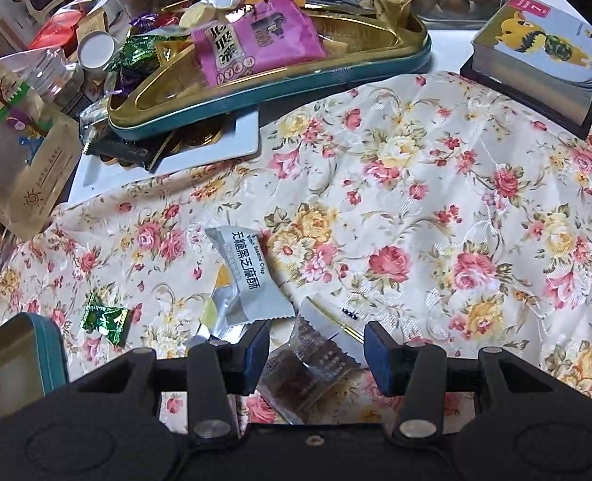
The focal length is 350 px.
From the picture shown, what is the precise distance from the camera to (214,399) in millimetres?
66

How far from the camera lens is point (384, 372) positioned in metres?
0.096

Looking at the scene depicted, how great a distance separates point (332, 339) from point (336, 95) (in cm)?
18.6

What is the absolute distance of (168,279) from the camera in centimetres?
26.5

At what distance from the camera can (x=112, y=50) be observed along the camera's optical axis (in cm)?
35.2

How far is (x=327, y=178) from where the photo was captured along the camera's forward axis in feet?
0.825

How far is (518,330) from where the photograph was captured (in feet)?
0.555

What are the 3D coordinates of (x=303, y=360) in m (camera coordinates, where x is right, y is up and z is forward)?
(0.004, -0.071, 0.200)

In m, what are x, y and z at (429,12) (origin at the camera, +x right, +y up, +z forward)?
(0.134, 0.237, 0.288)

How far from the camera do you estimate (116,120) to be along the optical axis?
270 mm

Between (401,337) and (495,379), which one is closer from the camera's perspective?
(495,379)

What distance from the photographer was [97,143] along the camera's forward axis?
32.8 centimetres

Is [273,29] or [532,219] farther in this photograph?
[273,29]

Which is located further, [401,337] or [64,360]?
[64,360]

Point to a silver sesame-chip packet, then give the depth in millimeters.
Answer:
(253, 273), 211 millimeters

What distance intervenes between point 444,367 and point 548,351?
15.0 centimetres

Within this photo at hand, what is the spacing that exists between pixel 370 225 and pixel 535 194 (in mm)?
125

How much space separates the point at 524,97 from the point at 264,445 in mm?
309

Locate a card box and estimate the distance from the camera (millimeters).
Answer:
(539, 57), 206 millimeters
